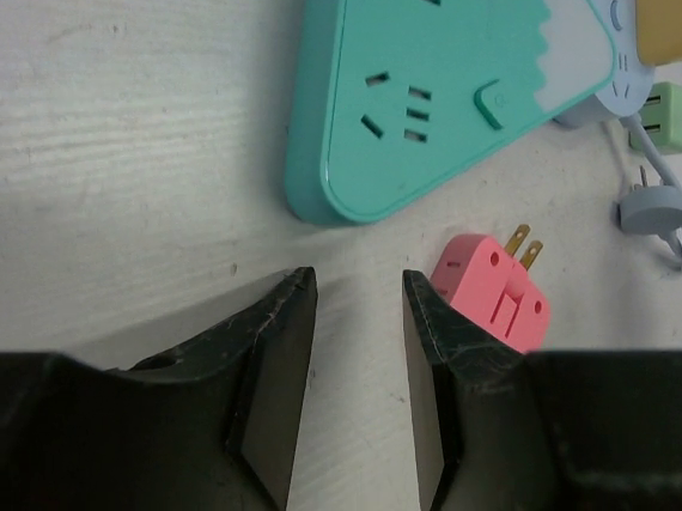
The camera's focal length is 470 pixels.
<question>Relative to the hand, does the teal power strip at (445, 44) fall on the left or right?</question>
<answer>It's right for the teal power strip at (445, 44).</answer>
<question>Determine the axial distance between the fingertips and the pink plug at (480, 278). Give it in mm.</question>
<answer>Roughly 20 mm.</answer>
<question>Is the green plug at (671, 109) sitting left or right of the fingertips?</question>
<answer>Right.</answer>
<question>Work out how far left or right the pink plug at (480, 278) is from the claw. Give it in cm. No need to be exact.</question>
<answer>Maybe 5 cm right.</answer>
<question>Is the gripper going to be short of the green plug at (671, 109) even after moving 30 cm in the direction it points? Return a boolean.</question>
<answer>False</answer>
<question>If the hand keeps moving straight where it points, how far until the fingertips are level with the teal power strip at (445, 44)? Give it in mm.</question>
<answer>I'd say 48 mm.</answer>
